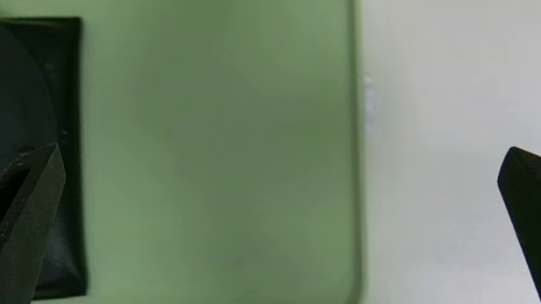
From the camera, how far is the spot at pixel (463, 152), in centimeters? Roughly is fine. ~29cm.
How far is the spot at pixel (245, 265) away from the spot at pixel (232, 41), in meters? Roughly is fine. ~0.12m.
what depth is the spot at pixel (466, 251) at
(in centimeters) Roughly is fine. ~29cm.
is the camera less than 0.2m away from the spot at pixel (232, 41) No.
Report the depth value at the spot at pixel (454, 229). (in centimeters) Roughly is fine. ~29cm.
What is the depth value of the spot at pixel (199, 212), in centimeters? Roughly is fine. ~31cm.
